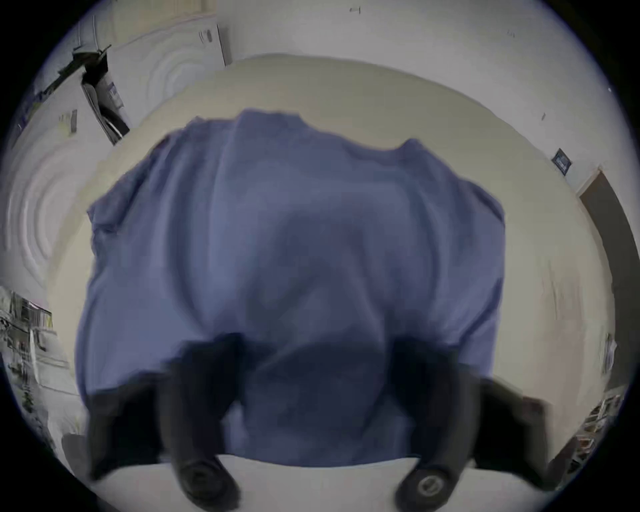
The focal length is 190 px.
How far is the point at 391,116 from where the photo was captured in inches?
7.59

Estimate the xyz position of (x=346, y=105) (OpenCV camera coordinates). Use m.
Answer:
(0.035, -0.203, 0.200)

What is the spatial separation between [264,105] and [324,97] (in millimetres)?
87

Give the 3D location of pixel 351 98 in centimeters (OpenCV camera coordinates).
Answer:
(4.7, -23.5, 21.5)

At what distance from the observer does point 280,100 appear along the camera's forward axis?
0.208 metres

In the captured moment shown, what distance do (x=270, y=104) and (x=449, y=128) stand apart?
0.268 meters

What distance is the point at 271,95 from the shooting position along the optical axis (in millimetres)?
219

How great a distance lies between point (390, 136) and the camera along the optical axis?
0.555 feet

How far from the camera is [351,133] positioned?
16.7 centimetres

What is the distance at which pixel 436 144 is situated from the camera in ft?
0.563

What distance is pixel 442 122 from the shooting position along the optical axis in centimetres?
20.7

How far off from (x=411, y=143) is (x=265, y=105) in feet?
0.649

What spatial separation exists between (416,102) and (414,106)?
39 mm

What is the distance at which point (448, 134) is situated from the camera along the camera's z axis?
0.625 feet

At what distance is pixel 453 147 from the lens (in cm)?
17.4

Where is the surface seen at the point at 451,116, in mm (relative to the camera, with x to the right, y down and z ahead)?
(246, -264, 233)

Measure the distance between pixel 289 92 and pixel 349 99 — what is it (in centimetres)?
9.6
